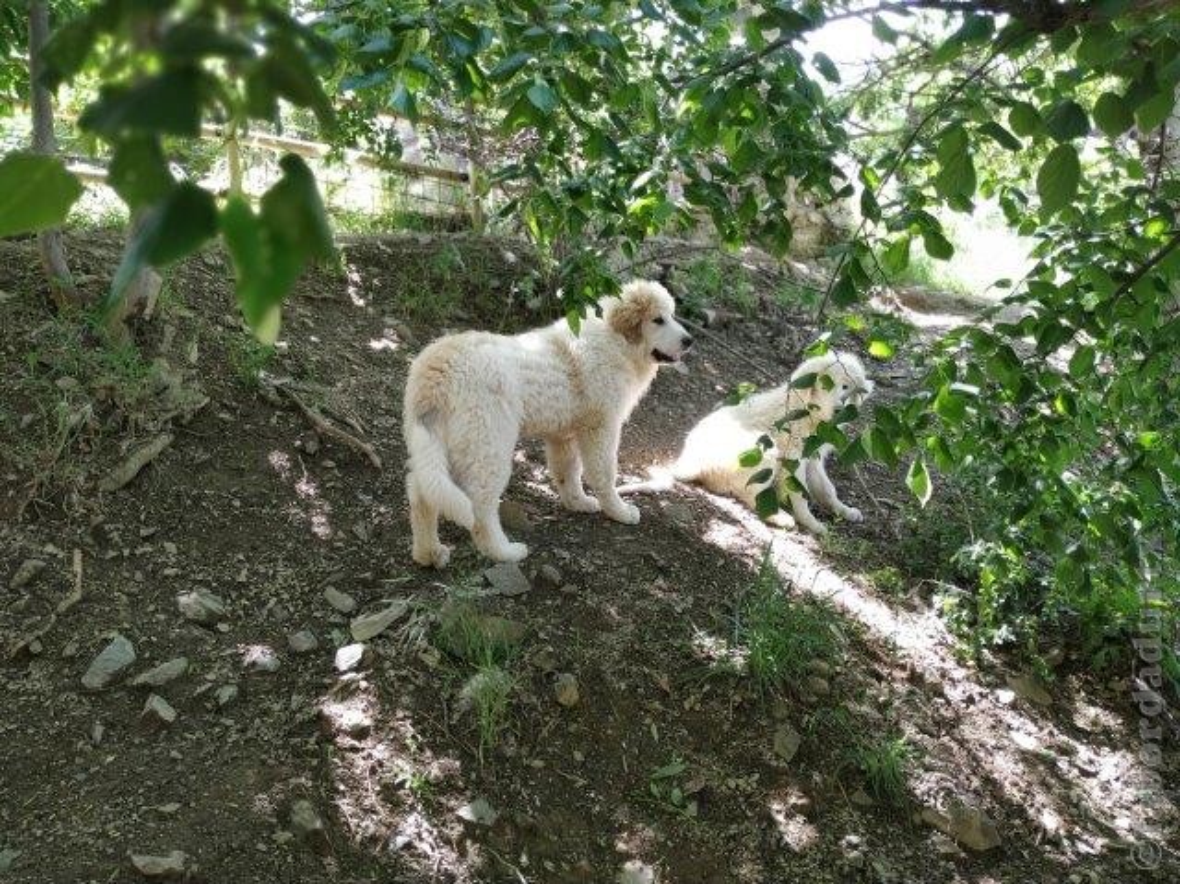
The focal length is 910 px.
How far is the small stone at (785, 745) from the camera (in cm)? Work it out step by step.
Edges: (786, 723), (786, 762)
Actual span ≈ 16.5 cm
Span in the image = 762 - 723 = 39 px
Depth = focal length · actual span / span in the image = 910 · 16.5 / 39 = 385.0 cm
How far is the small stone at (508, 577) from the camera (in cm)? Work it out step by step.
Edges: (486, 581), (529, 581)
Actual span ≈ 20.4 cm
Span in the image = 529 - 486 = 43 px
Depth = focal length · actual span / span in the image = 910 · 20.4 / 43 = 431.7 cm
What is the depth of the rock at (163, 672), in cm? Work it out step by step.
Edges: (132, 685), (187, 659)
Actual span ≈ 23.3 cm
Span in the image = √((187 - 132)² + (685 - 659)²) = 61 px
Depth = focal length · actual span / span in the image = 910 · 23.3 / 61 = 347.6 cm
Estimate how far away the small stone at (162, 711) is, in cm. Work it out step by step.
Edges: (144, 702), (177, 716)
Actual span ≈ 13.0 cm
Span in the image = √((177 - 144)² + (716 - 702)²) = 36 px
Depth = focal length · actual span / span in the image = 910 · 13.0 / 36 = 328.6 cm
